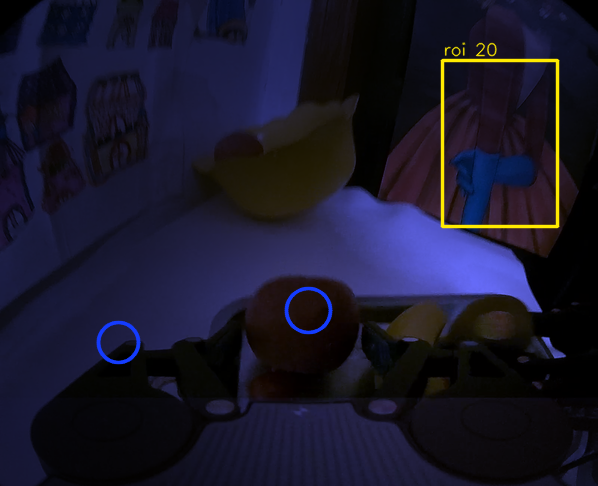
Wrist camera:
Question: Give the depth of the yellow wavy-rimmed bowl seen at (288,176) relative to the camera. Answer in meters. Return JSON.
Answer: {"result_m": 0.268}

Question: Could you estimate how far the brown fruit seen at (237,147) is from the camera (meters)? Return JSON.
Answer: {"result_m": 0.317}

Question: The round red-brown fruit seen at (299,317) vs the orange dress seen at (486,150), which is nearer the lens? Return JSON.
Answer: {"result": "round red-brown fruit"}

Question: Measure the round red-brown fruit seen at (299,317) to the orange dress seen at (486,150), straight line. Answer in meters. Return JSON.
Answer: {"result_m": 0.694}

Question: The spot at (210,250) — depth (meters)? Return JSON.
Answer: {"result_m": 0.280}

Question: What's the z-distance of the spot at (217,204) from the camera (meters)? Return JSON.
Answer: {"result_m": 0.367}

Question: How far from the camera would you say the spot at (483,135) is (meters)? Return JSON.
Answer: {"result_m": 0.527}

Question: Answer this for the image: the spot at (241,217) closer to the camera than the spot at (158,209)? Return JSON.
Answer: {"result": false}

